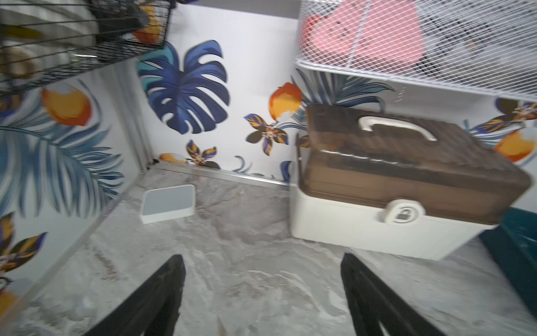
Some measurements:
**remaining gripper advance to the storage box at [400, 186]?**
16.0cm along the approach axis.

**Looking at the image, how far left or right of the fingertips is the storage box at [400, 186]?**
I'd say 19.4cm right.

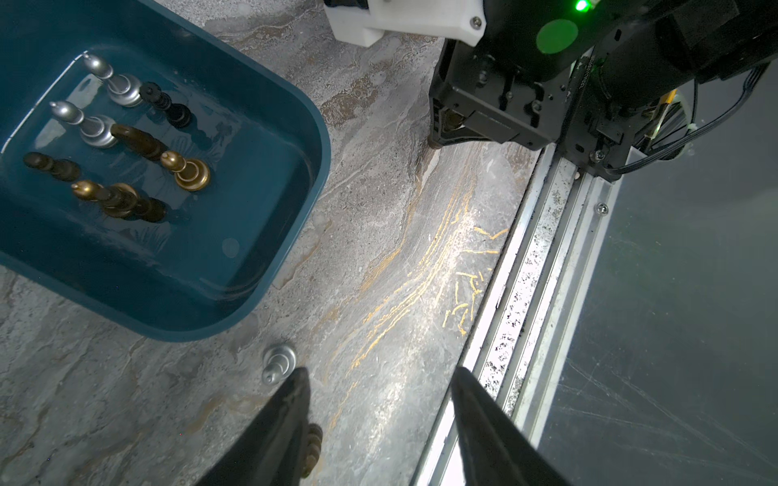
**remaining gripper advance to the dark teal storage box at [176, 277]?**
10.6cm along the approach axis.

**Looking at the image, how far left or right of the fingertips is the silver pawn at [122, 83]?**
I'd say 20.1cm left.

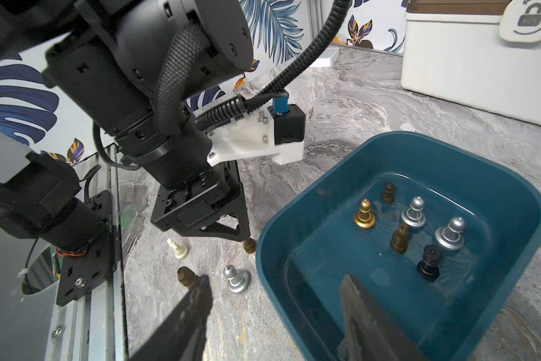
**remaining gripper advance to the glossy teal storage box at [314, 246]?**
13.1cm along the approach axis.

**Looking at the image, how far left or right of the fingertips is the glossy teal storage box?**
I'd say 4.2cm right.

